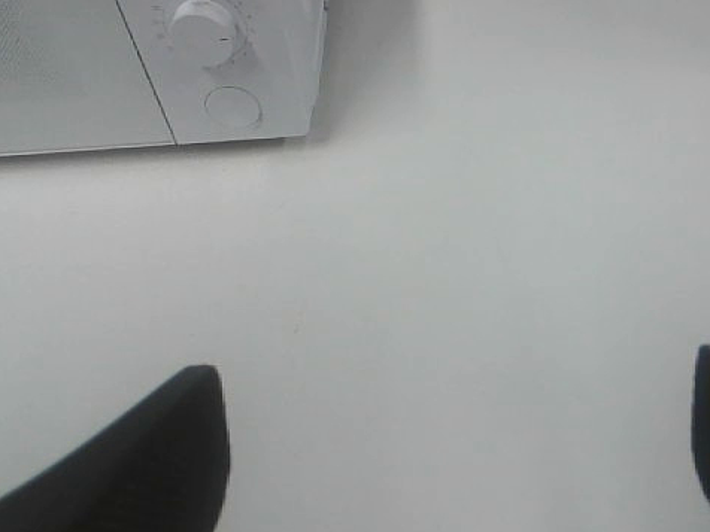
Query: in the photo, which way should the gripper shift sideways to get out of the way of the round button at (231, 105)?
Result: right
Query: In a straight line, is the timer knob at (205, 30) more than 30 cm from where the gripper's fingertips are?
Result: yes
